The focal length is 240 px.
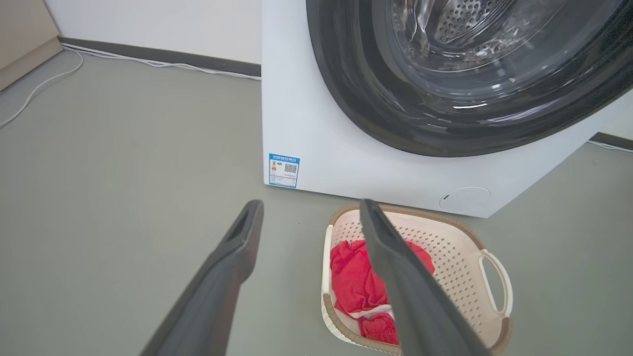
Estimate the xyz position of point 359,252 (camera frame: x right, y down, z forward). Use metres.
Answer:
(0.097, 0.181, 0.528)

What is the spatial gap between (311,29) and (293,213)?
15.80 inches

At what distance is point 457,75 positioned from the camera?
1.301 feet

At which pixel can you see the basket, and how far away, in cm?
[460, 246], 47.9 cm

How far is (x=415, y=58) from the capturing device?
0.385 m

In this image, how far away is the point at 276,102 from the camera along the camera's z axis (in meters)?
0.437

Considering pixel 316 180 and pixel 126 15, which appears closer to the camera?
pixel 316 180

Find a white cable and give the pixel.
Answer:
[67,73]

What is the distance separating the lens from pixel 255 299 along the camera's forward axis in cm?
46.4

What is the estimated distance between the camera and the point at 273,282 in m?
0.488

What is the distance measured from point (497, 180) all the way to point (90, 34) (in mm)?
1381

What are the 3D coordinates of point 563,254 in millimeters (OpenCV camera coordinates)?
(681, 233, 634)

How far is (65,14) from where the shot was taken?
799 mm

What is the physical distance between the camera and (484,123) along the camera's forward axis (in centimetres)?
40.8

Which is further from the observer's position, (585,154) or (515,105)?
(585,154)

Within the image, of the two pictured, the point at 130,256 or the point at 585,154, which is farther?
the point at 585,154

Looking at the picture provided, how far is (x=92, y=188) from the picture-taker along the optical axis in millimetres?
554

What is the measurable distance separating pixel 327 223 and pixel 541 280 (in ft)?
1.812

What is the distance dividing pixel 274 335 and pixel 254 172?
37.5 centimetres
